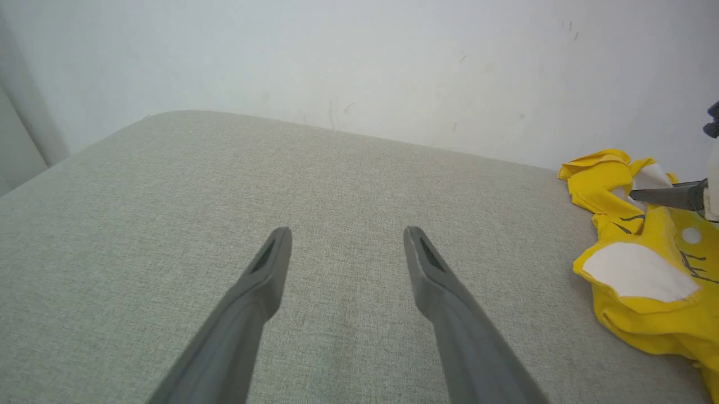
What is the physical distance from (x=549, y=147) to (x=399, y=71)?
0.361 meters

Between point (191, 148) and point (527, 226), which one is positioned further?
point (191, 148)

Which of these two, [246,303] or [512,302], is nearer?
[246,303]

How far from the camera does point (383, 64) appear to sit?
0.527m

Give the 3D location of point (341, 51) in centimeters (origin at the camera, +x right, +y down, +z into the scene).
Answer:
(-2.8, -27.3, 52.0)

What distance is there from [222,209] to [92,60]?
2.118ft

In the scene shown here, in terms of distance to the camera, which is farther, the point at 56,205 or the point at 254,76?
the point at 254,76

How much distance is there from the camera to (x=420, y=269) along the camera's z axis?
8.3 centimetres

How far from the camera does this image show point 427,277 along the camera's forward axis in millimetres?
79

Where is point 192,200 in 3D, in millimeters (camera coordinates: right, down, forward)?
(-150, 4, 253)

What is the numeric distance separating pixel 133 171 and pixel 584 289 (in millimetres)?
437

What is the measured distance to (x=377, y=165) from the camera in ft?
1.131

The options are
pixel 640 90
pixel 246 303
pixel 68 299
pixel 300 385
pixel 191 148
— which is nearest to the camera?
pixel 246 303

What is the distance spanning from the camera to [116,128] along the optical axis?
2.230 feet

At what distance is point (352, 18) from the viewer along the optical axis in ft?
1.600

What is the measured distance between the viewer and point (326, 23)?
49.6 centimetres

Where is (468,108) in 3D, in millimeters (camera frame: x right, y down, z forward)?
(225, -177, 556)

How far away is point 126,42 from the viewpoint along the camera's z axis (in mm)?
549

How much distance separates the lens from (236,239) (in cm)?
22.0

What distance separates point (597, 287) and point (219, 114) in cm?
51.5

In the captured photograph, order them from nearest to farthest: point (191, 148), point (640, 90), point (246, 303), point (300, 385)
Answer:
point (246, 303)
point (300, 385)
point (191, 148)
point (640, 90)

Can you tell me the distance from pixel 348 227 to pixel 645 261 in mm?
226

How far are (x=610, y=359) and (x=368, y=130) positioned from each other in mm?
518
